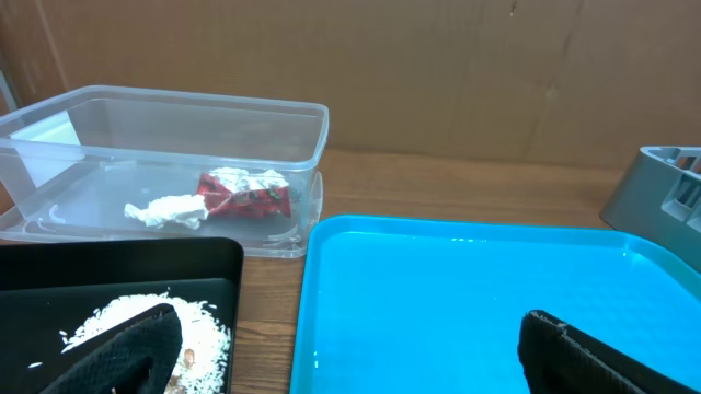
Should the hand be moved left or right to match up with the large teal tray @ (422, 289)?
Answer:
right
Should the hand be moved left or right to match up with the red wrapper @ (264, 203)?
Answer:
left
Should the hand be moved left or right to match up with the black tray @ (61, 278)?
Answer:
left
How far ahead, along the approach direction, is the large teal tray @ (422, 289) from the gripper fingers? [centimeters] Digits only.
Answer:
19.7
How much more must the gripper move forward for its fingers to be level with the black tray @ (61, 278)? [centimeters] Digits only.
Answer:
17.4
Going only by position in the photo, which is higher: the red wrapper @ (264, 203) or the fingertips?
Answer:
the red wrapper @ (264, 203)
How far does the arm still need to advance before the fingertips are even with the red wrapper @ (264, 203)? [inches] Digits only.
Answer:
9.6
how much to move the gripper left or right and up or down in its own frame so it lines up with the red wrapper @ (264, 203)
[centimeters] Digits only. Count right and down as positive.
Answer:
[-8.6, 8.8]
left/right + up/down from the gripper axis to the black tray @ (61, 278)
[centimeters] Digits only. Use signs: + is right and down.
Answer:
[-25.4, 12.7]
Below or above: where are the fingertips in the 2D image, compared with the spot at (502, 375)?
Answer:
above
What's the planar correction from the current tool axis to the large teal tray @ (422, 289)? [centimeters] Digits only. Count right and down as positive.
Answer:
[6.8, 15.7]
